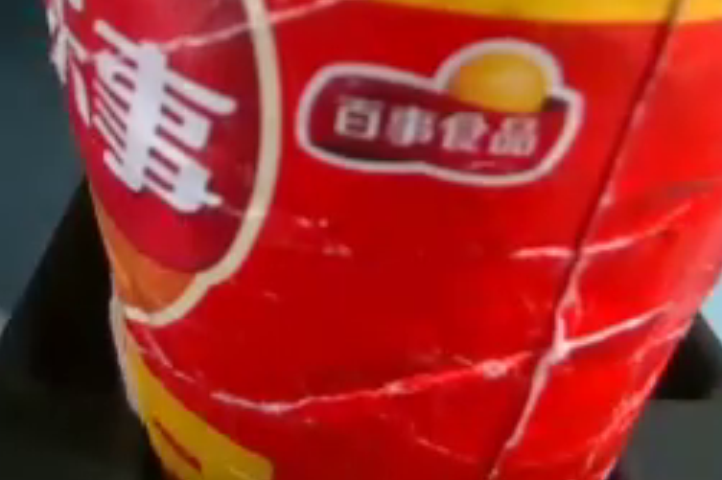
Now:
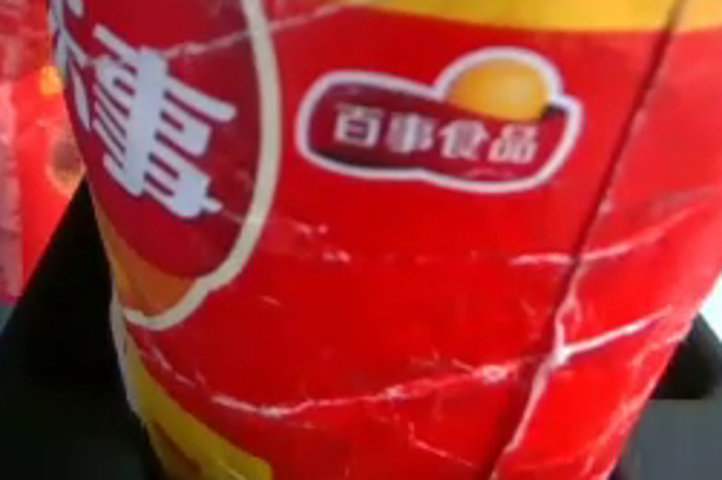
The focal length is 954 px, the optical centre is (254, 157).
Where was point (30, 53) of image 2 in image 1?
out of view
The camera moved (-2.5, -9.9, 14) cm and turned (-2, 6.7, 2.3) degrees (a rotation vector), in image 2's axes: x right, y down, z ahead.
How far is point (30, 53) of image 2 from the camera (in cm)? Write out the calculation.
Same point in image 1: out of view, so can't triangulate
Depth by eye ≈ 28.3 cm
